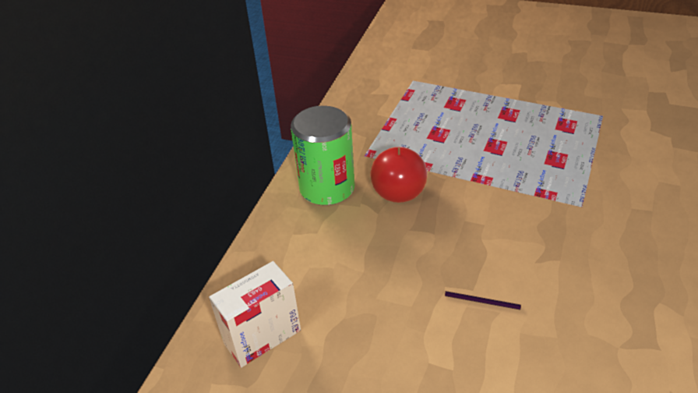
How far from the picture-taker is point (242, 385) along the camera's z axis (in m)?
0.611

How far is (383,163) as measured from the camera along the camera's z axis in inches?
29.93

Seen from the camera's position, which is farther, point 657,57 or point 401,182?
point 657,57

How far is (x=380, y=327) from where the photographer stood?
0.655m

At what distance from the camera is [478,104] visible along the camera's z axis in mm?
949

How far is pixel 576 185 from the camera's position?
80.4 centimetres

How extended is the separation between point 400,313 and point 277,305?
0.141 meters

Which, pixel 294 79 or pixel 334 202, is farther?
pixel 294 79

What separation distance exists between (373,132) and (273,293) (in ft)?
1.258

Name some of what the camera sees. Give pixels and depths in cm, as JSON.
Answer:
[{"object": "box", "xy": [256, 313], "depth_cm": 59.3}, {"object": "can", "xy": [323, 154], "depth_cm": 73.7}]

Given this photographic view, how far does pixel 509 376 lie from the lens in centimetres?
60.5

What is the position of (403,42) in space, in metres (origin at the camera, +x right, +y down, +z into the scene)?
(0.099, -0.276, 1.105)

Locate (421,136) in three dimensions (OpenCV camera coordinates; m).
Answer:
(0.106, -0.088, 0.898)

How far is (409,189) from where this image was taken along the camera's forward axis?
0.757 meters

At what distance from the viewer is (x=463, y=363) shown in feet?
2.025

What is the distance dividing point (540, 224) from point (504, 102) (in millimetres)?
265

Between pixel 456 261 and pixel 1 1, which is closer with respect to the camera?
pixel 456 261

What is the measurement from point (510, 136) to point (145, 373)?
911 millimetres
